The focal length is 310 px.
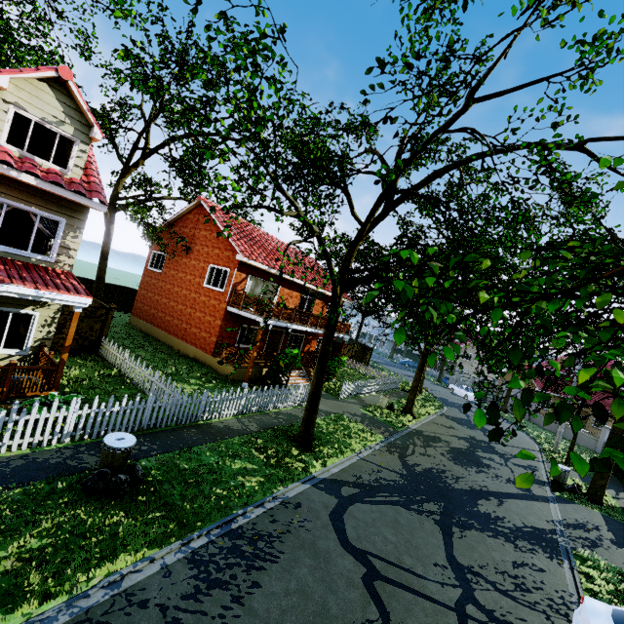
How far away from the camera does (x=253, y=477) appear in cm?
895

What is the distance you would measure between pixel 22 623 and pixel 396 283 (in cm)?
662

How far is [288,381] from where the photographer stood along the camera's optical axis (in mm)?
19031

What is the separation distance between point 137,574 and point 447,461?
1366 centimetres

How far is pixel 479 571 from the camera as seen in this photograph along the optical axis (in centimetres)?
783

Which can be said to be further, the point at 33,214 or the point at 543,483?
the point at 543,483

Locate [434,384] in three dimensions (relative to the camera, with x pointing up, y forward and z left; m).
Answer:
(-10.06, 43.22, -16.95)

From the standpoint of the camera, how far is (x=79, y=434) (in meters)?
8.16

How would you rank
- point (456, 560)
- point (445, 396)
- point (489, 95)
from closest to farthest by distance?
point (489, 95) → point (456, 560) → point (445, 396)

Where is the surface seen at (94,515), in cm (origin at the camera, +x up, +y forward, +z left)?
(-395, 605, 423)

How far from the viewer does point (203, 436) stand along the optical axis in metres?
10.3

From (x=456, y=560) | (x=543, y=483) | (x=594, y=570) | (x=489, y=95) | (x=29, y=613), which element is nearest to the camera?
(x=29, y=613)

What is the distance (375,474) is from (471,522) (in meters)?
3.23

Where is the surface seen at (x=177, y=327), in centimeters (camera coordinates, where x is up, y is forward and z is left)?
(-97, 2003, 861)

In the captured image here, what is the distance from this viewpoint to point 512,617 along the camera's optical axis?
22.0 feet

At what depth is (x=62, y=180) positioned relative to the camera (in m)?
9.25

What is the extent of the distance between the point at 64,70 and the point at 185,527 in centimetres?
1216

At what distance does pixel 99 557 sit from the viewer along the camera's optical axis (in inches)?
211

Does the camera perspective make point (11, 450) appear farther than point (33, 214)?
No

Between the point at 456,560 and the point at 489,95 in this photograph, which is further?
the point at 456,560

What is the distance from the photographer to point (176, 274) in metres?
21.0

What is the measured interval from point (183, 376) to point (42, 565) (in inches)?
416

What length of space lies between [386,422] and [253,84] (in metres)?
17.3
